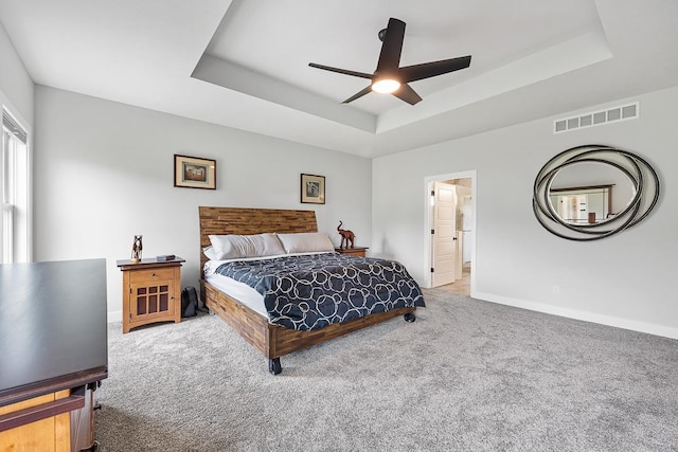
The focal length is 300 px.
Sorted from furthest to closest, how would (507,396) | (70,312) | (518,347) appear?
1. (518,347)
2. (507,396)
3. (70,312)

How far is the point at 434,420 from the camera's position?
1783 millimetres

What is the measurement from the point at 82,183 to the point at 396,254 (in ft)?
16.1

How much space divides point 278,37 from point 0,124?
2206 millimetres

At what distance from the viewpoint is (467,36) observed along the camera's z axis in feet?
8.87

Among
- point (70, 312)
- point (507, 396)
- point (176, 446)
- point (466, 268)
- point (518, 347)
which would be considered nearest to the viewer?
point (70, 312)

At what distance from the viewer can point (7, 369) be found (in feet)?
1.91

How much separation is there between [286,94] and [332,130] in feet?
3.31

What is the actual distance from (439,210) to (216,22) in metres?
4.44

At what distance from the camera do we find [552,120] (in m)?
3.84

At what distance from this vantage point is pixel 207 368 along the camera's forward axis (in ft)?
7.85

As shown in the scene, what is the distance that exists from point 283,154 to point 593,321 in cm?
481

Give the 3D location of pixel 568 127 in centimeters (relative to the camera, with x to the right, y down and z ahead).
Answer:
(288, -124, 372)

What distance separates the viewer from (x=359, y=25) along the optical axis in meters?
2.56

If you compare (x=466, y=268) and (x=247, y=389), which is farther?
(x=466, y=268)

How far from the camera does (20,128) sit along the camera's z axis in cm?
270

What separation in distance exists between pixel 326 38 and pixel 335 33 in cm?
11

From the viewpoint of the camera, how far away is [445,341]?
9.66 ft

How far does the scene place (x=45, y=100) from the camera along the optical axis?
3.15m

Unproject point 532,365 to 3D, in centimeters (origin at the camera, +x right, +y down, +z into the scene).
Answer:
(160, 116, 245)

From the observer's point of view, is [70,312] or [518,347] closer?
[70,312]

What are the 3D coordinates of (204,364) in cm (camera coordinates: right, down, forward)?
(-111, 115, 246)
